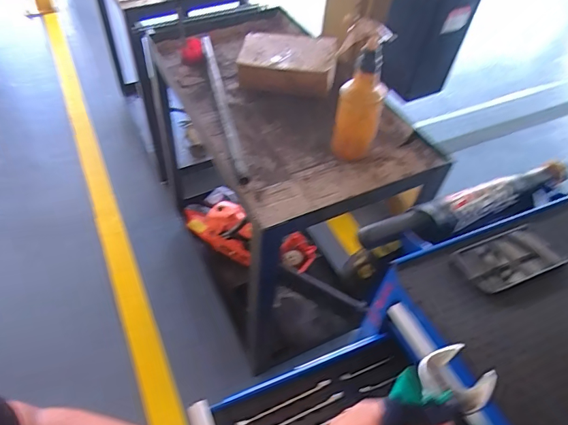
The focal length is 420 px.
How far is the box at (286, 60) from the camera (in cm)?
113.0
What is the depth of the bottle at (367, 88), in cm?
85.5
